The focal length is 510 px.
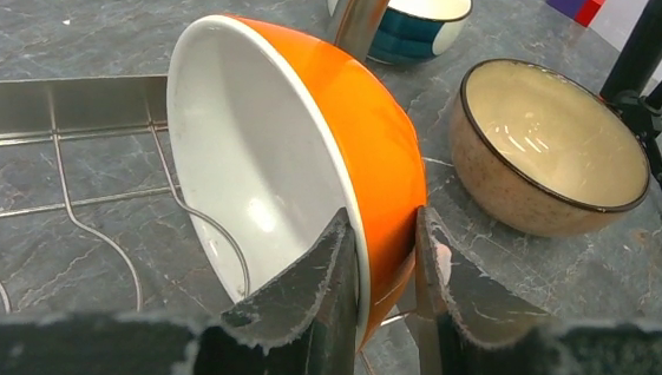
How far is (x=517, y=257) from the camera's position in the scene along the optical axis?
309mm

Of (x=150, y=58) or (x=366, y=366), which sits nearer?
(x=366, y=366)

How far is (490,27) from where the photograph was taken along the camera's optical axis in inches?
19.84

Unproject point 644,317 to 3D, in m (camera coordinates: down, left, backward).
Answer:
(0.083, -0.197, -0.302)

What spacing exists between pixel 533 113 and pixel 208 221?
0.242m

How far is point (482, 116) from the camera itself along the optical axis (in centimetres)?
32.5

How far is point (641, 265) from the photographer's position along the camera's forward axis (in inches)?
13.06

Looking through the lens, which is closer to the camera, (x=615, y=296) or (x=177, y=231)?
(x=177, y=231)

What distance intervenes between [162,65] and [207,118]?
162 millimetres

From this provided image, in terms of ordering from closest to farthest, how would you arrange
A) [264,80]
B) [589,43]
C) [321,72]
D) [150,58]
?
1. [321,72]
2. [264,80]
3. [150,58]
4. [589,43]

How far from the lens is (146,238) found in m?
0.259

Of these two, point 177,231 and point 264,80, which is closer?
point 264,80

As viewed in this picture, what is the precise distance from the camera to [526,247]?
317 millimetres

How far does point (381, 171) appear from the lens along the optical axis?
0.129 meters

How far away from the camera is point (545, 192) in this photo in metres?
0.257

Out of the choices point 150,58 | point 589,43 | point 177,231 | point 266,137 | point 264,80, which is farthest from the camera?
point 589,43

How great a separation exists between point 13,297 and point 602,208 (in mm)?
277

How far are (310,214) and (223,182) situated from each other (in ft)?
0.132

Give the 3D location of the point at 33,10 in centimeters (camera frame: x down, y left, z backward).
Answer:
(-11.4, 18.8, -34.2)

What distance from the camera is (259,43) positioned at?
0.136 m

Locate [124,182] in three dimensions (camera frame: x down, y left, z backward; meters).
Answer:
(-0.003, 0.105, -0.276)

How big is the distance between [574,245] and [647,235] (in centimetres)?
7.7

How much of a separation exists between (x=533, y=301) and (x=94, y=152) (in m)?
0.257
